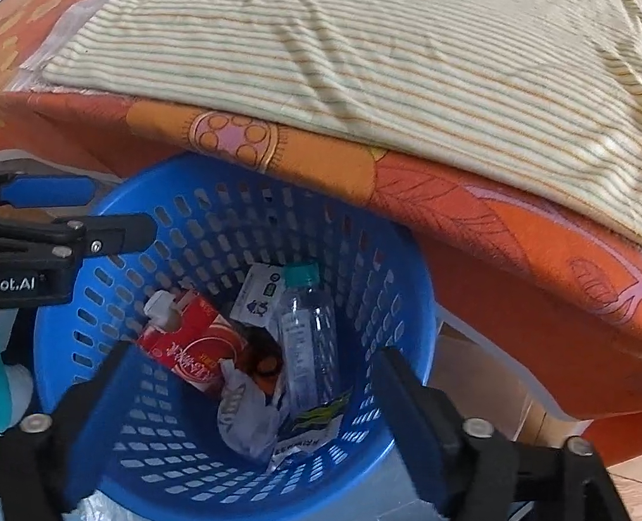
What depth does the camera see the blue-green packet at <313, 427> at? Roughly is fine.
Approximately 13 inches.
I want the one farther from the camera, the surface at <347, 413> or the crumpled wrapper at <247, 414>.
The crumpled wrapper at <247, 414>.
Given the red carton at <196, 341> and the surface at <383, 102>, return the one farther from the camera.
The red carton at <196, 341>.
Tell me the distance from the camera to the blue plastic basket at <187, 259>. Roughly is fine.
Approximately 14 inches.
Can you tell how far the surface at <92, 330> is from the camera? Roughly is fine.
Approximately 10 inches.
